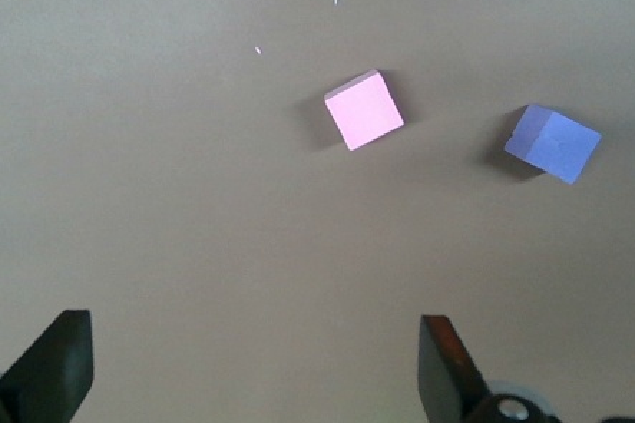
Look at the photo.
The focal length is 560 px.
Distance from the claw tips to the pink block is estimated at 42.0 cm.
